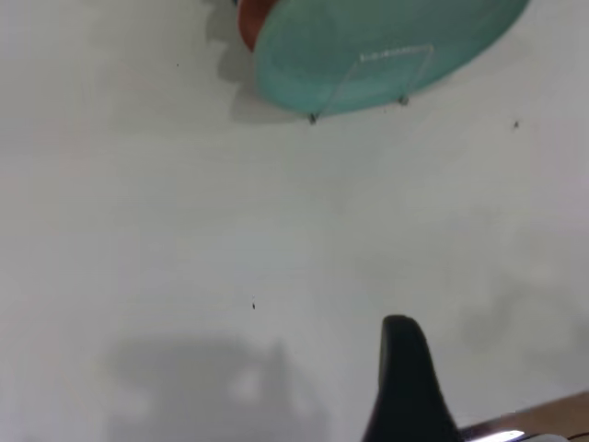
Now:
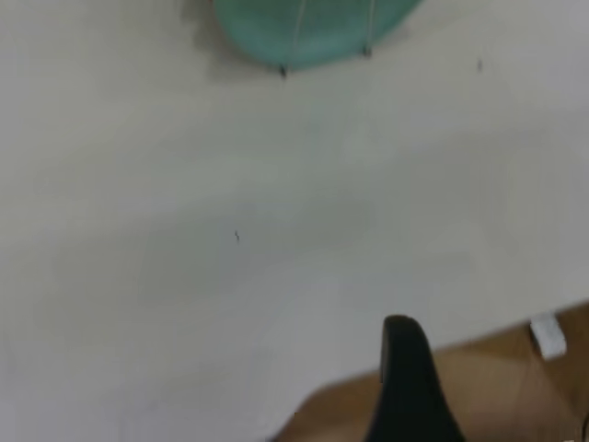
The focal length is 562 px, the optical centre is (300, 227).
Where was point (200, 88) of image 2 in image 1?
[225, 128]
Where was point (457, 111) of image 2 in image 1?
[487, 177]
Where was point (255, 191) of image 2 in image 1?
[275, 251]
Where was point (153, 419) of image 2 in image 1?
out of view
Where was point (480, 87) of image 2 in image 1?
[514, 150]
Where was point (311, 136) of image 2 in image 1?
[337, 194]
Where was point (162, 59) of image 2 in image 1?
[187, 89]
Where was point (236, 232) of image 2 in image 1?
[253, 295]
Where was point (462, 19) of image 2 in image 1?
[506, 67]
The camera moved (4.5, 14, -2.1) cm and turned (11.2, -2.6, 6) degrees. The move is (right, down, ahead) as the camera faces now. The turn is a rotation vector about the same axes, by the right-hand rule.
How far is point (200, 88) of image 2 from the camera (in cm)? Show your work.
In image 1: (225, 128)
Lens distortion: small
Without the rotation = (225, 128) rotated by (-11.2, 2.6, -6) degrees = (248, 246)
Shift in y = 246 - 88 = 158 px
Pixels from centre = 246 - 227 = 19 px
Depth = (focal length × move down - pixels from centre × move ahead) / shift = (562 × 14 - 19 × (-2.1)) / 158 = (7868 - (-39.9)) / 158 = 7907.9 / 158 = 50.0 cm
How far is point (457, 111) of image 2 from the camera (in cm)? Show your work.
In image 1: (487, 177)
Lens distortion: small
Without the rotation = (487, 177) rotated by (-11.2, 2.6, -6) degrees = (515, 266)
Shift in y = 266 - 111 = 155 px
Pixels from centre = 266 - 227 = 39 px
Depth = (focal length × move down - pixels from centre × move ahead) / shift = (562 × 14 - 39 × (-2.1)) / 155 = (7868 - (-81.9)) / 155 = 7949.9 / 155 = 51.3 cm
